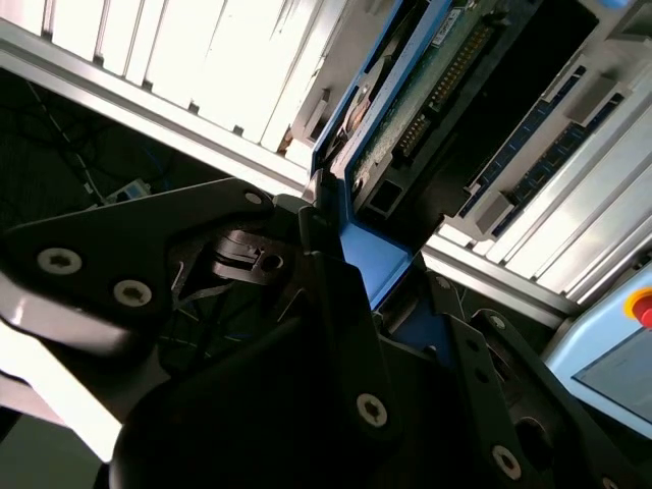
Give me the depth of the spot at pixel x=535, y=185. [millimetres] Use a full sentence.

The z-distance from the camera to the spot at pixel x=535, y=185 is 326 millimetres.

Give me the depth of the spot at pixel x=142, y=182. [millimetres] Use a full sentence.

The z-distance from the camera to the spot at pixel x=142, y=182 is 1277 millimetres.

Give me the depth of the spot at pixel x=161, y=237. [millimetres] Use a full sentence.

The z-distance from the camera to the spot at pixel x=161, y=237 is 81 millimetres.

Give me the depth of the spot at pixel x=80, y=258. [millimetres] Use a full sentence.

The z-distance from the camera to the spot at pixel x=80, y=258 is 68 millimetres.

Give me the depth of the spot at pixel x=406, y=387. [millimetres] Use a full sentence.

The z-distance from the camera to the spot at pixel x=406, y=387 is 84 millimetres.

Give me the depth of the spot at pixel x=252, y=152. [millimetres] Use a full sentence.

The z-distance from the camera to the spot at pixel x=252, y=152 is 350 millimetres.

